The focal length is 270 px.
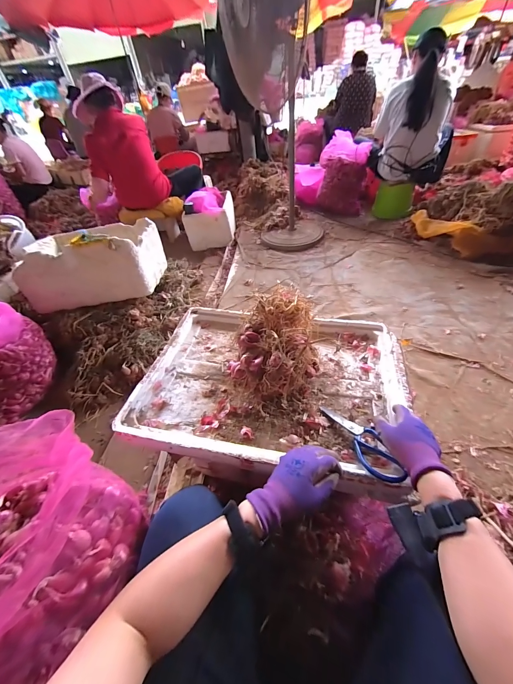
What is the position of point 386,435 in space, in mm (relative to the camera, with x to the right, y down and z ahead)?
(209, 151, 441)

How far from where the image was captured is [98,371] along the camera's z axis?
3.767 ft

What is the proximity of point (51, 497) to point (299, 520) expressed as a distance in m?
0.420

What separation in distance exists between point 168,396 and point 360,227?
6.084 feet

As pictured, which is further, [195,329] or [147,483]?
[147,483]

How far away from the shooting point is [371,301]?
1.347 metres

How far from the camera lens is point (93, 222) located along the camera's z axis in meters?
2.365

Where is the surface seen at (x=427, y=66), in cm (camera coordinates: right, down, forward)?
(92.5, -149.1, 147.8)

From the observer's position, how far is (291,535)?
52.3 cm

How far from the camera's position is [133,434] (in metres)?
0.516

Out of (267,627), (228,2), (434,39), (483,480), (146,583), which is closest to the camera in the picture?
(146,583)

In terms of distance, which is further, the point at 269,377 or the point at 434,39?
the point at 434,39

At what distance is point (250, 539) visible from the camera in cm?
35.8

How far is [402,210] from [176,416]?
2.088 meters

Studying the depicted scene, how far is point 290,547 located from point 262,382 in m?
0.310

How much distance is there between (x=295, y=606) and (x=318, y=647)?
5.6 centimetres

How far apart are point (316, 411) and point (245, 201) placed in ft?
7.086

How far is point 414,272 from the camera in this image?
145.3 cm

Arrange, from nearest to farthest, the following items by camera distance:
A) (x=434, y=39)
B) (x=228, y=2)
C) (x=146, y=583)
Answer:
(x=146, y=583) < (x=228, y=2) < (x=434, y=39)

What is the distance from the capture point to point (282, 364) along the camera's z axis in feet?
1.766

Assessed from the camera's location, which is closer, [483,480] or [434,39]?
[483,480]

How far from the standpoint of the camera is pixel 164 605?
1.028ft

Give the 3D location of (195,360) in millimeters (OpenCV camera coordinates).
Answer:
(-156, 48, 693)
